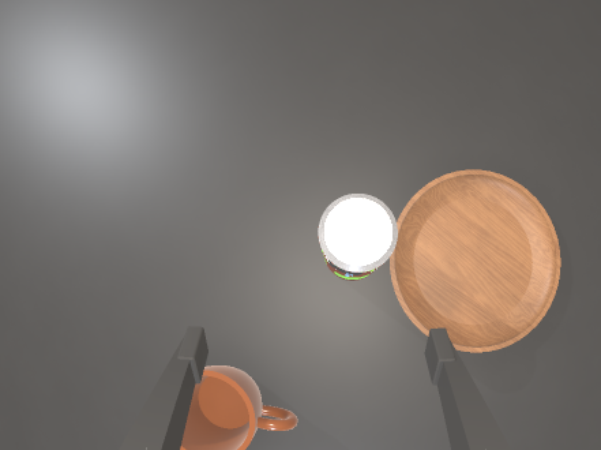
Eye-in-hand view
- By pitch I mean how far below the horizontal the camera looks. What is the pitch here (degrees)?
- 79 deg
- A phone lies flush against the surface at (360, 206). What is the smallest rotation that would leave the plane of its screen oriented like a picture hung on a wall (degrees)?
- 90 deg
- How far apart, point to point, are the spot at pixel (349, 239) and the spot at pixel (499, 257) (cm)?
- 20.0 cm
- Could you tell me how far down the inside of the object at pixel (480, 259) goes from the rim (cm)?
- 1.5 cm
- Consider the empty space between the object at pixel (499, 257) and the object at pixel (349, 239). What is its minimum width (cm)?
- 0.7 cm
